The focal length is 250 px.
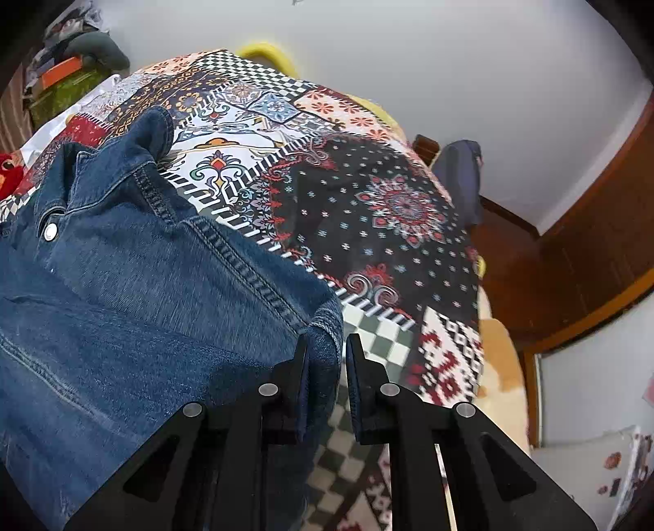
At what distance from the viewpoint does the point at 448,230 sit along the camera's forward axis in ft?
0.849

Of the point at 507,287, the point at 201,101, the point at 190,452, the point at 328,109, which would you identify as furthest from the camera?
the point at 507,287

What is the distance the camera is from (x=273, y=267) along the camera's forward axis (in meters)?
0.143

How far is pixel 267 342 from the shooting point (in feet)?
0.413

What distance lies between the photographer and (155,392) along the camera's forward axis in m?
0.091

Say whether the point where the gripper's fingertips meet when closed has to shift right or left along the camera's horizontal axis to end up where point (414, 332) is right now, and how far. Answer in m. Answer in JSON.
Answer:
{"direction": "right", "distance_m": 0.064}

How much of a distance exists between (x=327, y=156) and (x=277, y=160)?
6.7 cm

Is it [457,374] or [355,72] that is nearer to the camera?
[457,374]

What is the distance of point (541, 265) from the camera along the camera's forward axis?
4.341 feet

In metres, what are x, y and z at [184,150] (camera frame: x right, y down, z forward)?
(-0.135, -0.115, 0.184)

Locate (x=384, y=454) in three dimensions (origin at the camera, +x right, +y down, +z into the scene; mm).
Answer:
(36, 117, 130)

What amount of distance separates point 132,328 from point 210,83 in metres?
0.413

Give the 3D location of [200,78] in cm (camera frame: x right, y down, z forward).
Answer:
(-22.5, -34.3, 29.2)

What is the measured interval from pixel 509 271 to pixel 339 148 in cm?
134.3

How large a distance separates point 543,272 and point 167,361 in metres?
1.989

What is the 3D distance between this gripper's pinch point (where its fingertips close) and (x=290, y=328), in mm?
24

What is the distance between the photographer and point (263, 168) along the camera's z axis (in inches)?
8.10

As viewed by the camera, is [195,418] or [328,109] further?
[328,109]

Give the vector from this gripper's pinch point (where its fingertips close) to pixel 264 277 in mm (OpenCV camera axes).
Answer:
(-38, -35, 9)

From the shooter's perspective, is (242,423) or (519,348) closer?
(242,423)

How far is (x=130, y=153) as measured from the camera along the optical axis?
0.126 metres

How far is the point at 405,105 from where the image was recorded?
0.974 metres

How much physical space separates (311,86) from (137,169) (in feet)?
1.354

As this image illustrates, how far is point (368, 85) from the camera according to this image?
0.915 meters

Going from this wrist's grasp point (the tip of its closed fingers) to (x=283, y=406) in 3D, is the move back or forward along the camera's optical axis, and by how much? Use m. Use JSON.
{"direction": "back", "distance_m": 0.058}

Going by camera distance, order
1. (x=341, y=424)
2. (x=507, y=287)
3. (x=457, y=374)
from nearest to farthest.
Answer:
(x=341, y=424)
(x=457, y=374)
(x=507, y=287)

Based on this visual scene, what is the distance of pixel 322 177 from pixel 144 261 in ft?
0.587
